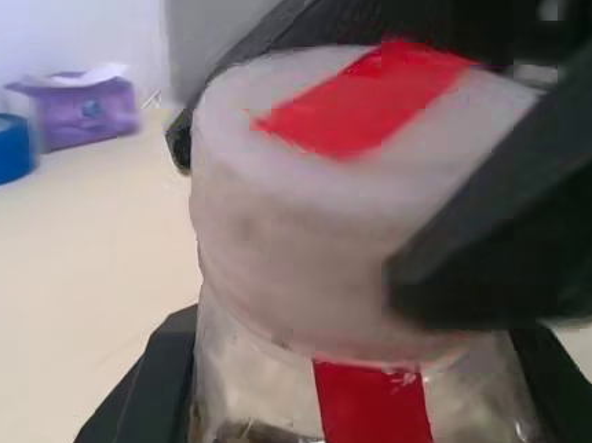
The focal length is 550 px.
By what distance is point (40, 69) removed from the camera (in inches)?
26.12

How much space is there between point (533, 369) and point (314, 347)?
0.096 feet

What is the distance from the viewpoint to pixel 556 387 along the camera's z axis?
6.6 centimetres

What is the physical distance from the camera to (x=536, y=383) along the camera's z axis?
0.215ft

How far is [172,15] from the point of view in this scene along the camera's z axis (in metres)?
0.81

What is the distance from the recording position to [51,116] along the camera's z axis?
0.59m

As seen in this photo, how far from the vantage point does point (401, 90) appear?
6.3 centimetres

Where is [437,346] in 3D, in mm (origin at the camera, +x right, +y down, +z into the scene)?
(16, 14, 61)

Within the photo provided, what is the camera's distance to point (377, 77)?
65 mm

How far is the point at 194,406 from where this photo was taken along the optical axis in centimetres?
6.5

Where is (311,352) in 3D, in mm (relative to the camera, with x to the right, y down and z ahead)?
(2, 15, 61)

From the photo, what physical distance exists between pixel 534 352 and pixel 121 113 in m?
0.64

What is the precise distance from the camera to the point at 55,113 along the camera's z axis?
23.32 inches

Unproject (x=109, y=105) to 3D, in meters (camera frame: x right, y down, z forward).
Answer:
(-0.213, -0.132, 0.630)
